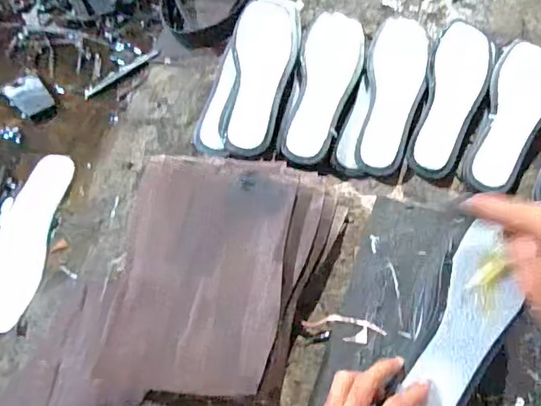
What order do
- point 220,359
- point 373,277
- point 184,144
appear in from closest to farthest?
point 220,359, point 373,277, point 184,144

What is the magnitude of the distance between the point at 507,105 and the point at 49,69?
69.7 cm

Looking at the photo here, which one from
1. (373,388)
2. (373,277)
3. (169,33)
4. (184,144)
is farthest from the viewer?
(169,33)

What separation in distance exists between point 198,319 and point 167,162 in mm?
190

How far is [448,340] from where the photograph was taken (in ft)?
1.33

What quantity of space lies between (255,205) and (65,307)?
0.908ft

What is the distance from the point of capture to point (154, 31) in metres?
0.82

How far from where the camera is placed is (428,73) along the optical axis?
2.096ft

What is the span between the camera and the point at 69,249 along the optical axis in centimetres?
69.4

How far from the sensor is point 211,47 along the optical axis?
74.6 centimetres

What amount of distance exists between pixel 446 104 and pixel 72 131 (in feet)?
1.81

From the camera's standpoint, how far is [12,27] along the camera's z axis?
0.85 m

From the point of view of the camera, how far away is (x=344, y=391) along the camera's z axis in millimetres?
386

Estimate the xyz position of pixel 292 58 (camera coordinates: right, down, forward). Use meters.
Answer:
(0.033, -0.198, 0.662)

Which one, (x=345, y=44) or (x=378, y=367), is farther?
(x=345, y=44)

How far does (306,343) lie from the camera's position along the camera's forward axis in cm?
57.1

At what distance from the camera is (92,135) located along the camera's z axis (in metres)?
0.77

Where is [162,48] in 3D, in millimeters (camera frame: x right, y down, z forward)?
(-163, -241, 789)

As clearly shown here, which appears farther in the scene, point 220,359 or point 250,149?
point 250,149

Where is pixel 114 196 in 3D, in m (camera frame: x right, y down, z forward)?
(-0.206, -0.009, 0.697)

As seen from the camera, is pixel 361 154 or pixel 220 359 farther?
pixel 361 154

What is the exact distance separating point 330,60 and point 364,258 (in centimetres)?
28.4

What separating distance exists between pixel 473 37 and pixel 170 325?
548 mm
